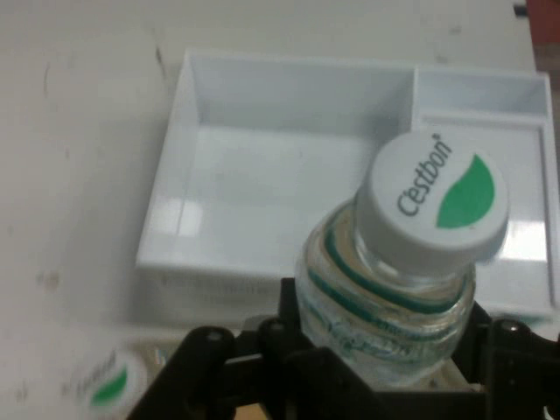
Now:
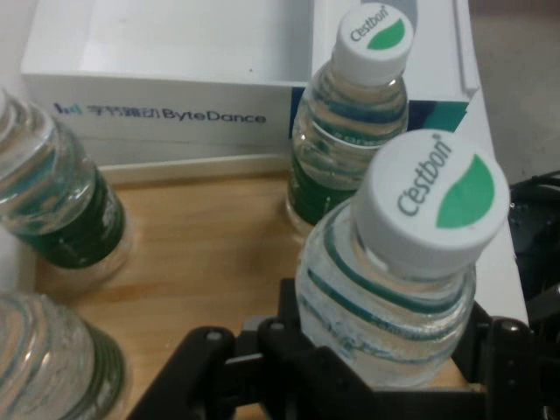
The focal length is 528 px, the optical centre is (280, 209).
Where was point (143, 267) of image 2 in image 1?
out of view
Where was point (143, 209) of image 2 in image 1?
hidden
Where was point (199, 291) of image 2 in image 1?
out of view
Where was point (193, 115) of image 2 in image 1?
hidden
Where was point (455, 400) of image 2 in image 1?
on the gripper
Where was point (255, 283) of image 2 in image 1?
out of view
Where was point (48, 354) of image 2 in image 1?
out of view
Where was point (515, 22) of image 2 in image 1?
out of view
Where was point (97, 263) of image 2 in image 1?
out of view
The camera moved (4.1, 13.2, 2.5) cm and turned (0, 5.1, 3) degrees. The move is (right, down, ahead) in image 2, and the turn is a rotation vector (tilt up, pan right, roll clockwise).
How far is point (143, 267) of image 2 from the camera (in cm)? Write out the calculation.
Same point in image 1: out of view, so can't triangulate
Depth: about 37.1 cm
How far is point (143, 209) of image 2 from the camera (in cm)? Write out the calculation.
Same point in image 1: hidden, so can't triangulate
Depth: about 38.8 cm
